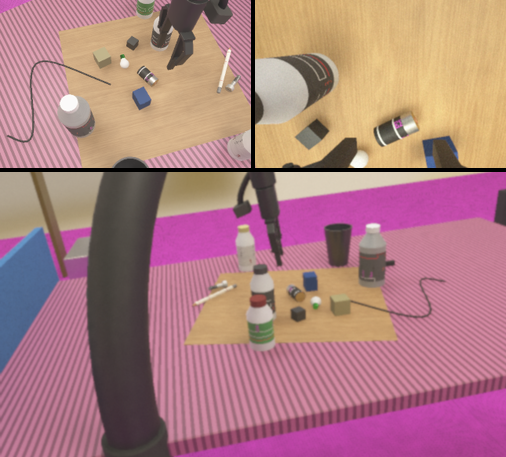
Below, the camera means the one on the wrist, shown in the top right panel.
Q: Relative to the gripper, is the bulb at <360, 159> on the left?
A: Yes.
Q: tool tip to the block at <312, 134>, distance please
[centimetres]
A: 12.6 centimetres.
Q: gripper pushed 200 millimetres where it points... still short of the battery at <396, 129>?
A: No.
